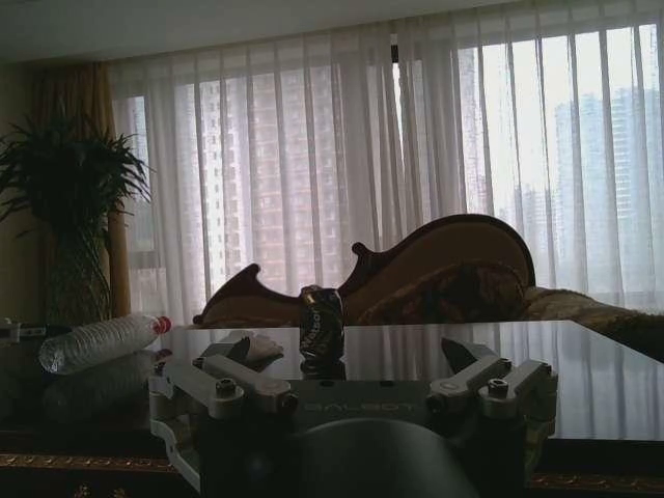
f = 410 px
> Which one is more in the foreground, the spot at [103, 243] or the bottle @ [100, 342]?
bottle @ [100, 342]
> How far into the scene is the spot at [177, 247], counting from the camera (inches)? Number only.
109.8
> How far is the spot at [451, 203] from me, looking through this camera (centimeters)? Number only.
252.8
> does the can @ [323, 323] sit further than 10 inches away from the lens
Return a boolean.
True
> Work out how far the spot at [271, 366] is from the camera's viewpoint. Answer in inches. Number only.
20.9
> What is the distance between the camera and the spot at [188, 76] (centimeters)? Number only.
276.3
